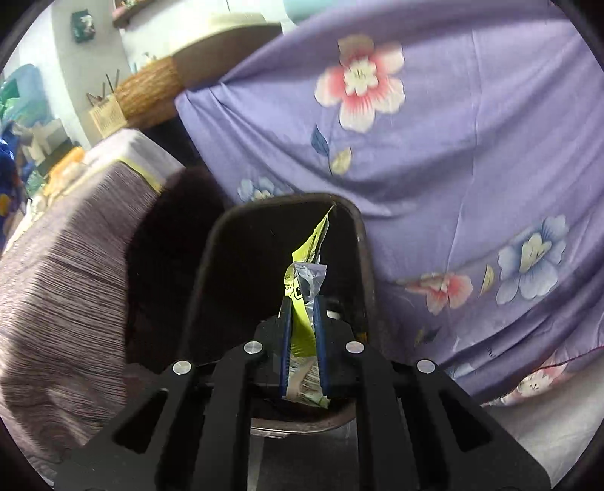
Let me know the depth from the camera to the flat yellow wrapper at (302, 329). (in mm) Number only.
117

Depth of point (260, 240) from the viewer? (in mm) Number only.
383

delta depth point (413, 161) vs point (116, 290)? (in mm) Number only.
104

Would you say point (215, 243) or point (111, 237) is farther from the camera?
point (215, 243)

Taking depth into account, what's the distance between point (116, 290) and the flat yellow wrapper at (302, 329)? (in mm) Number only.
181

